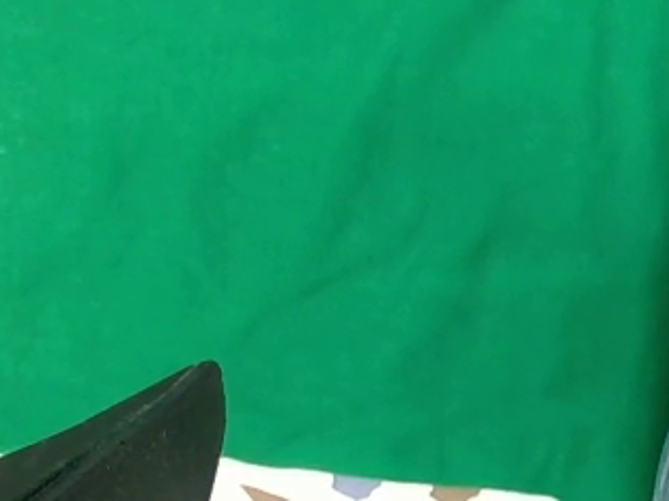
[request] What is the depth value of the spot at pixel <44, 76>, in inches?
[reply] 10.2
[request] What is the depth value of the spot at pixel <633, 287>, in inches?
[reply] 9.8
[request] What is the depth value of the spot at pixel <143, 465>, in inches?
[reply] 4.6
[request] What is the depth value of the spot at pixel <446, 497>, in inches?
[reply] 10.6
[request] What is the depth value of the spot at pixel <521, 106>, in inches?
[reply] 9.6
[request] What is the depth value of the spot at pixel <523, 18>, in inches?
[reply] 9.4
